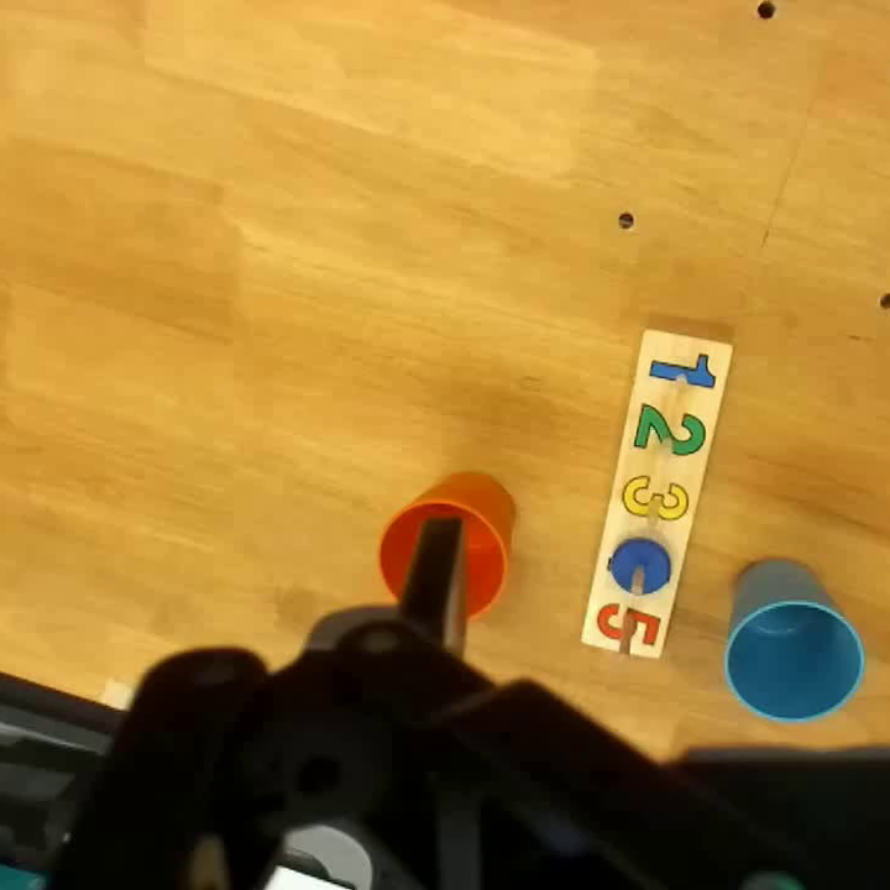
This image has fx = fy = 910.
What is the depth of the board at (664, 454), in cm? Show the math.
True size ≈ 21.3 cm
Opposite edges: (624, 650), (689, 336)
Size in the image = √((689 − 624)² + (650 − 336)²) = 321 px
Depth = focal length × true size / size in the image = 910 × 21.3 / 321 = 60.4 cm
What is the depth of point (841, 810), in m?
0.09
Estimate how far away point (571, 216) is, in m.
0.54
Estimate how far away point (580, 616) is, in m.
0.61
